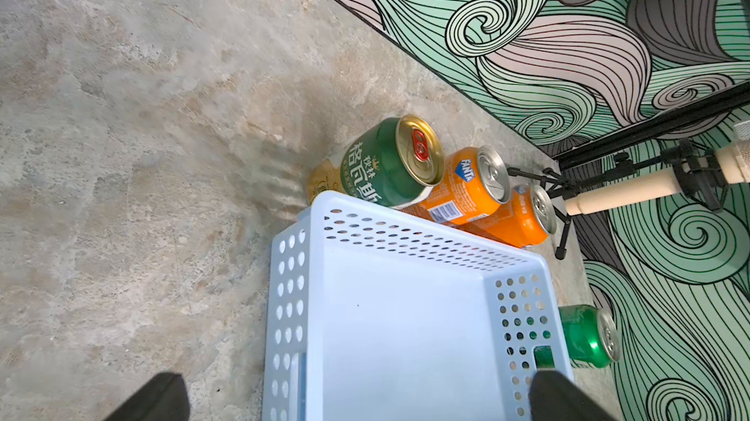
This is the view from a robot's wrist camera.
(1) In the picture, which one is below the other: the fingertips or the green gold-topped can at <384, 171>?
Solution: The fingertips
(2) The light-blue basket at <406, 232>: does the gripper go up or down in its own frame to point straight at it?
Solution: down
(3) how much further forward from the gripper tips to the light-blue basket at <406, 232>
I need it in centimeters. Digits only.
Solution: 19.5
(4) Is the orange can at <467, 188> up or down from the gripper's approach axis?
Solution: down
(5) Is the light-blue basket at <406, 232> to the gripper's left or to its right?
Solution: right
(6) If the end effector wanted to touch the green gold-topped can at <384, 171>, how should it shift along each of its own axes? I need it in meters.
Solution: 0.020 to the right, 0.022 down, 0.176 forward
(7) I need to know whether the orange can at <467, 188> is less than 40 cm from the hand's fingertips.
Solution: Yes
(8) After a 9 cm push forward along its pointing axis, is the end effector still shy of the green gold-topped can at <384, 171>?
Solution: Yes
